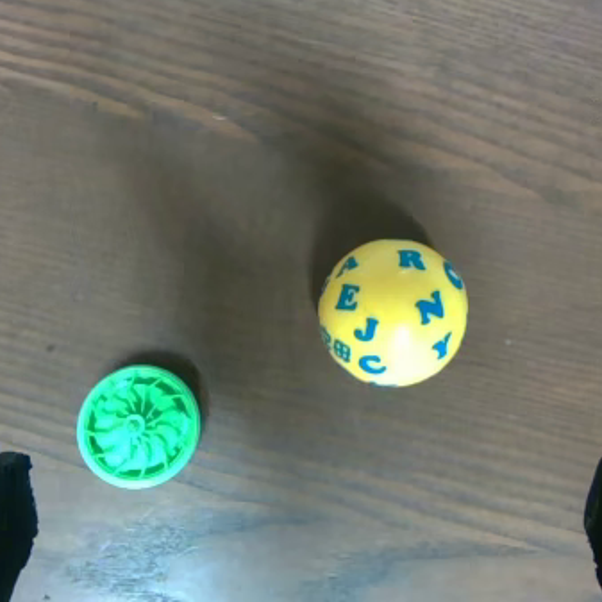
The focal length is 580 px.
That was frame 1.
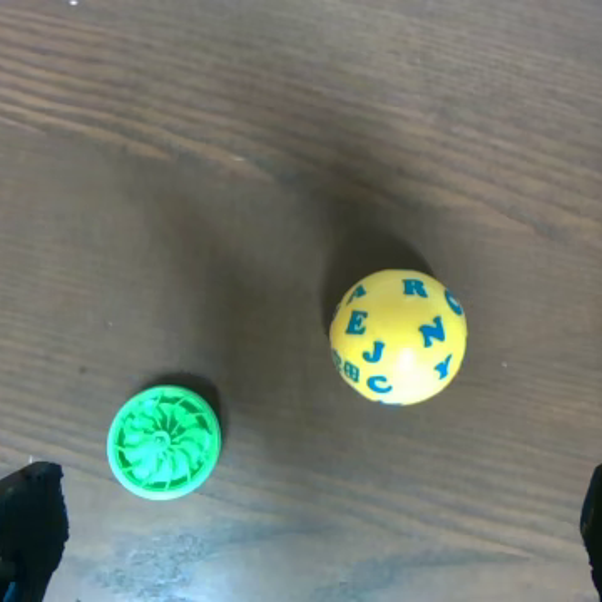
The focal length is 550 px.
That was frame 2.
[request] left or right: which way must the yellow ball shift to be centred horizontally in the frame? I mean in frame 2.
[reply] Left.
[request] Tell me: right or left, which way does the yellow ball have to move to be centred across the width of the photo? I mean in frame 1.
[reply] Left.
